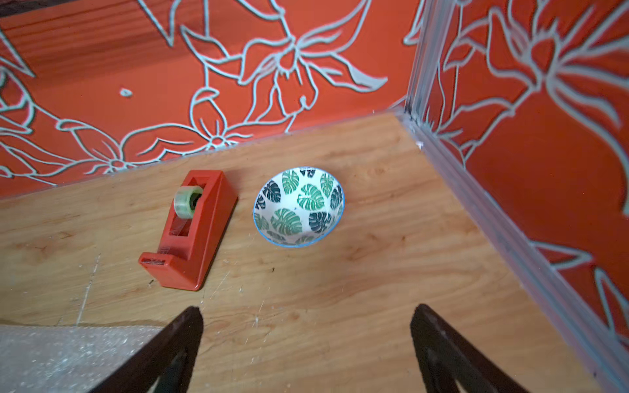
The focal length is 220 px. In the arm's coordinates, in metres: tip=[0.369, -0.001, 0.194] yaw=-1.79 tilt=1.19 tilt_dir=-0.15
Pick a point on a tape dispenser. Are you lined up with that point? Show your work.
Tape dispenser: at (190, 231)
Going straight down, the gripper lands at: (338, 367)
Gap right in the picture ≈ -0.181 m
Gap up in the picture ≈ 0.133 m
Picture right, in the arm's axes = (cos(yaw), sin(yaw)) = (cos(-1.79), sin(-1.79)) = (-0.217, -0.976)
Picture up, in the arm's axes = (-sin(yaw), cos(yaw)) = (0.976, -0.217)
Move = gap right × picture right + gap up × picture up = -0.181 × (-0.217, -0.976) + 0.133 × (0.976, -0.217) = (0.169, 0.148) m
New position = tip + move = (0.369, -0.001) + (0.169, 0.148) = (0.538, 0.147) m
Distance to move = √(0.169² + 0.148²) = 0.225 m
Lined up (within 0.02 m)? 0.225 ≥ 0.02, so no
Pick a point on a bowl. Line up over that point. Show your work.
Bowl: at (298, 205)
Going straight down, the gripper lands at: (338, 367)
Gap right in the picture ≈ -0.046 m
Gap up in the picture ≈ 0.192 m
Picture right, in the arm's axes = (cos(yaw), sin(yaw)) = (cos(-1.79), sin(-1.79)) = (-0.217, -0.976)
Picture up, in the arm's axes = (-sin(yaw), cos(yaw)) = (0.976, -0.217)
Move = gap right × picture right + gap up × picture up = -0.046 × (-0.217, -0.976) + 0.192 × (0.976, -0.217) = (0.197, 0.003) m
New position = tip + move = (0.369, -0.001) + (0.197, 0.003) = (0.566, 0.002) m
Distance to move = √(0.197² + 0.003²) = 0.197 m
Already lined up (within 0.02 m)? 0.197 ≥ 0.02, so no
